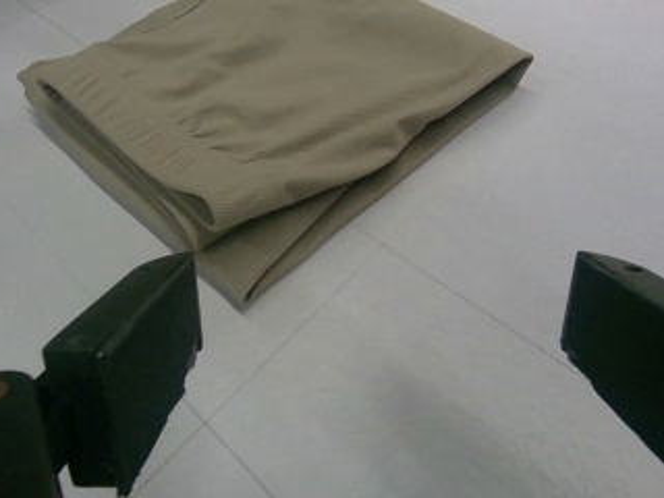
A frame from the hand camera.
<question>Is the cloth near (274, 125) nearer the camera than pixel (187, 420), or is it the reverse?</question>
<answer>Pixel (187, 420)</answer>
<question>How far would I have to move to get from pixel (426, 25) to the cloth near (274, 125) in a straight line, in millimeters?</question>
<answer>92 mm</answer>
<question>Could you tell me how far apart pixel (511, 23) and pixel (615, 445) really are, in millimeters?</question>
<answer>234 mm</answer>
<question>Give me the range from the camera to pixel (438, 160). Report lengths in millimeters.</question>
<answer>207 mm</answer>
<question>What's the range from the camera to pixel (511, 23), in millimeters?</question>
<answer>265 mm</answer>
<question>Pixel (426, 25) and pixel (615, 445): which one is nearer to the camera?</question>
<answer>Pixel (615, 445)</answer>
